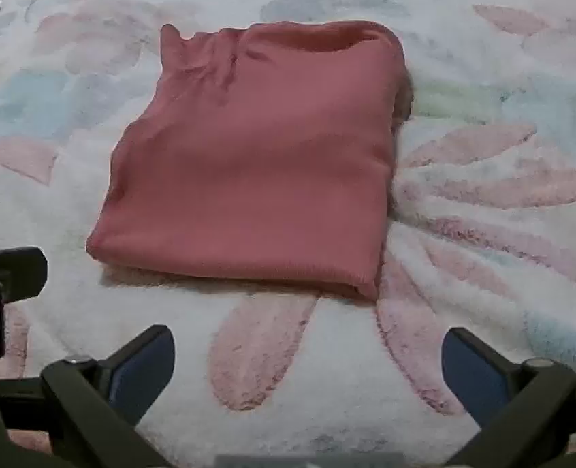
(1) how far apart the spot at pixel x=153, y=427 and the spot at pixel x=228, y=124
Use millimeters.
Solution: 212 millimeters
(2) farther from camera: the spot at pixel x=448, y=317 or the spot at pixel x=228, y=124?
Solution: The spot at pixel x=228, y=124
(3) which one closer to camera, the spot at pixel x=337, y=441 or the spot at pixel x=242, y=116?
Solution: The spot at pixel x=337, y=441
